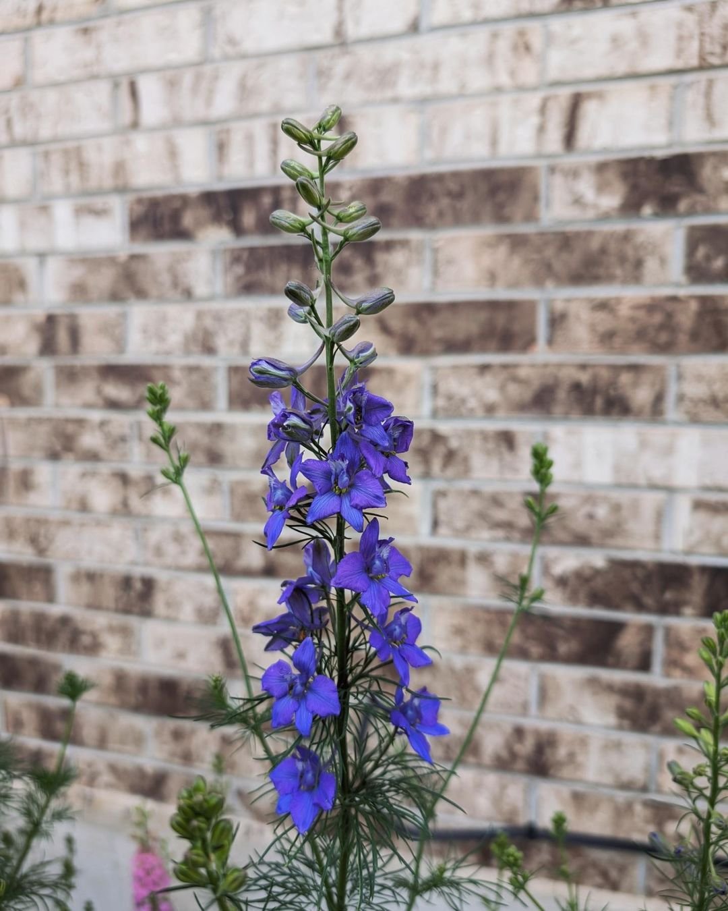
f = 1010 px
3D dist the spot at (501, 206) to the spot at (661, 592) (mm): 382
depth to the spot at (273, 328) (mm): 997
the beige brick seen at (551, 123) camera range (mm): 906
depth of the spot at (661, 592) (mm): 923
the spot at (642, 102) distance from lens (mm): 882
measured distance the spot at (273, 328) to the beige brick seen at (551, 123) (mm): 322
